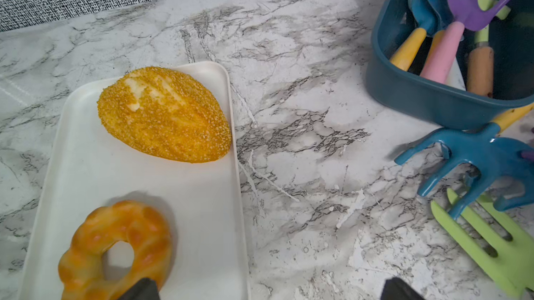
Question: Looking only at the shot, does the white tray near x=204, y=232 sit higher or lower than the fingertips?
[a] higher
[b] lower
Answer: [a]

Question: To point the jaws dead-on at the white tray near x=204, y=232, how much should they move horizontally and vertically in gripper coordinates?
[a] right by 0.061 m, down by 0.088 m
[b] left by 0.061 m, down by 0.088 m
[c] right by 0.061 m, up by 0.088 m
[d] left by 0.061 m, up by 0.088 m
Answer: [b]

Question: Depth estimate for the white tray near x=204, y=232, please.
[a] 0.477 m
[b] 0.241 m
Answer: [b]

